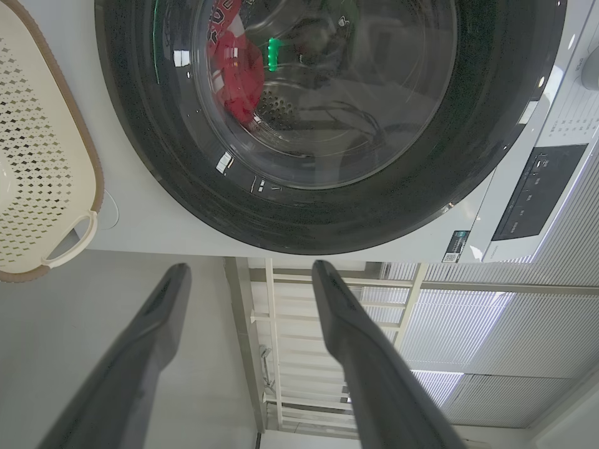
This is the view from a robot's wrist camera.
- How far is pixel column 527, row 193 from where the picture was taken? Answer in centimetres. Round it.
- 47 cm.
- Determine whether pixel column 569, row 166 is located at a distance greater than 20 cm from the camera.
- Yes.
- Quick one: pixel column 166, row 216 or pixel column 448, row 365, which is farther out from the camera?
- Pixel column 448, row 365.
